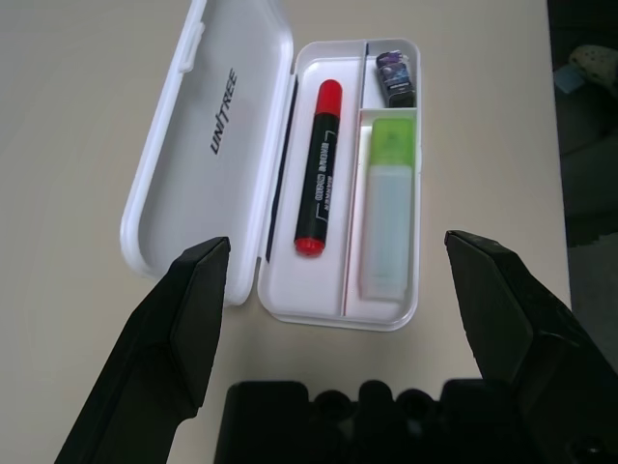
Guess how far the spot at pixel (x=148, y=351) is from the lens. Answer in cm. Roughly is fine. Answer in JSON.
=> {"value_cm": 8}
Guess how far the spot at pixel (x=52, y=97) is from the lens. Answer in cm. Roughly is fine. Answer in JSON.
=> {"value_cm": 31}
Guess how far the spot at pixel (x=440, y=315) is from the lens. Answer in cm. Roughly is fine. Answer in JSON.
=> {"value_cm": 20}
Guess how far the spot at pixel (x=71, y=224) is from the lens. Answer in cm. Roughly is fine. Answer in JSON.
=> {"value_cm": 26}
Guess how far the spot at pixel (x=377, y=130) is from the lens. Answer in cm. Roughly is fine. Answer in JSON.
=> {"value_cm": 24}
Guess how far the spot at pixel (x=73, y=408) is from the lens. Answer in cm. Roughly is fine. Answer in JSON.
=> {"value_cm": 21}
